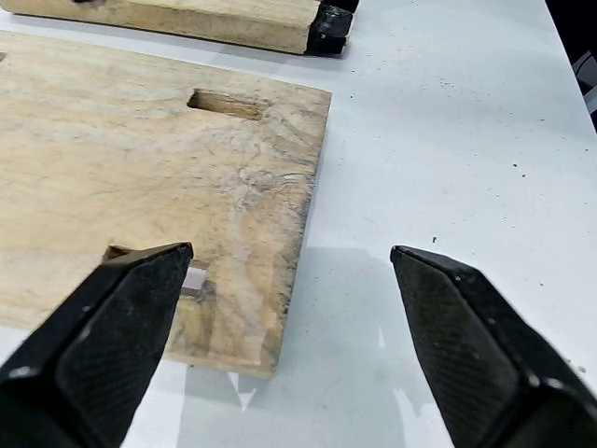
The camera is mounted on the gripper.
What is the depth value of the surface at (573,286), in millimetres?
142 mm

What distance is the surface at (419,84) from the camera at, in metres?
0.213 m

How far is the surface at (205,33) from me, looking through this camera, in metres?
0.204 m

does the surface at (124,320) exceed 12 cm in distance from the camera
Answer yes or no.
no

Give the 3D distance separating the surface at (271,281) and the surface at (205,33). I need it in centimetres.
19.9 cm

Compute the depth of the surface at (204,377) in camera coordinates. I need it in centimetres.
11.4 cm

